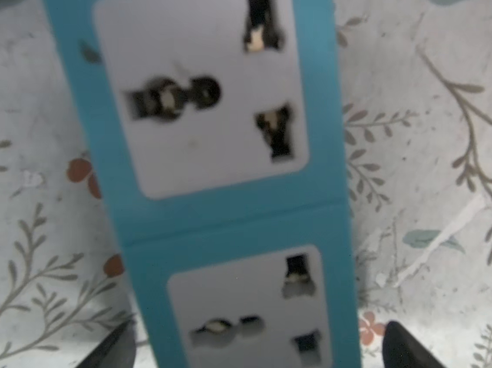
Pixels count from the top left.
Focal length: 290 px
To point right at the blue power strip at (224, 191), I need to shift 0.01 m left and 0.06 m up.
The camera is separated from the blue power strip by 0.06 m.
